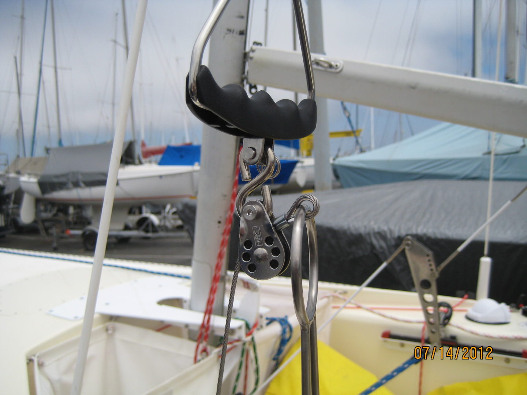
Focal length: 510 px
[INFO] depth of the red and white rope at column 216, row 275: 1.7 metres
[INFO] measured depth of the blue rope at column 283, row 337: 1.9 metres
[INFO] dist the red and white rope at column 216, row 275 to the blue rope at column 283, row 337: 0.4 metres
